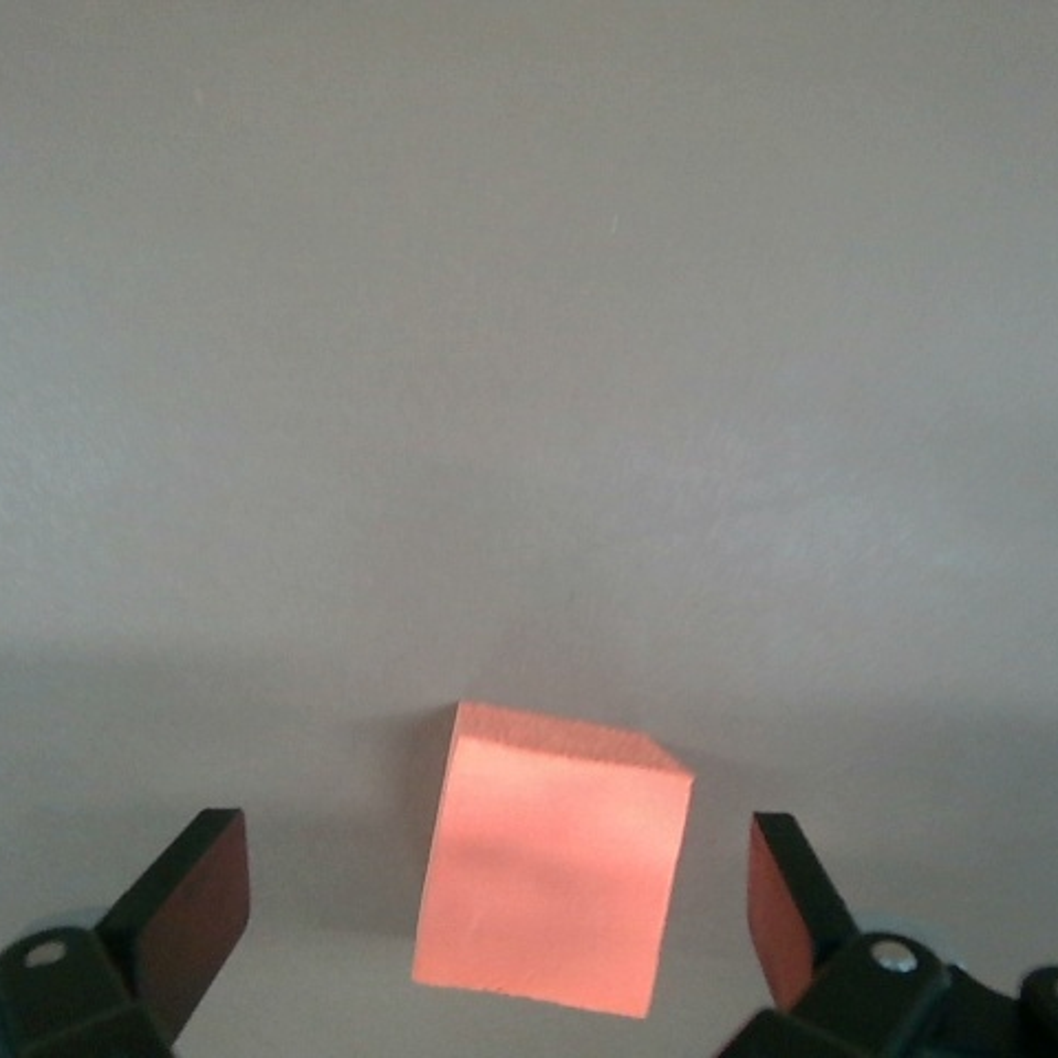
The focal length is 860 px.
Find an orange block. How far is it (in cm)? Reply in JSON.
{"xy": [552, 862], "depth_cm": 20.1}
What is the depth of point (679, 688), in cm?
27.1
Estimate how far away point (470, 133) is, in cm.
27.7
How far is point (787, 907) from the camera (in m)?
0.124
